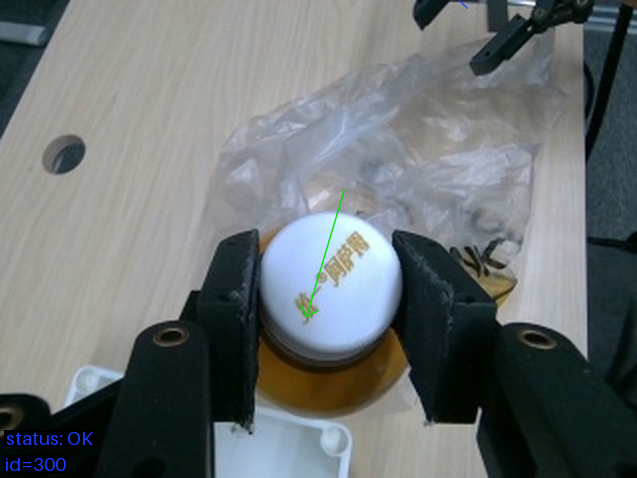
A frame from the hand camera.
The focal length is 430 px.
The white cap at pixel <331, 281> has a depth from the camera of 89 millimetres.
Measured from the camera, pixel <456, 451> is 331 millimetres away.
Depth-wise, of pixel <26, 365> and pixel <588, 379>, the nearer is pixel <588, 379>.
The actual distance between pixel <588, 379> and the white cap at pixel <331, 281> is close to 45 millimetres.
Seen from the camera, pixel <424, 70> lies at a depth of 396 millimetres.
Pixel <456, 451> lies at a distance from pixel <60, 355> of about 342 millimetres.
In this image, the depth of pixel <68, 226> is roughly 416 millimetres.
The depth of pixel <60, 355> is 371 millimetres.
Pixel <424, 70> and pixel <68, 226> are 373 millimetres apart.
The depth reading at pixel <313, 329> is 86 millimetres.
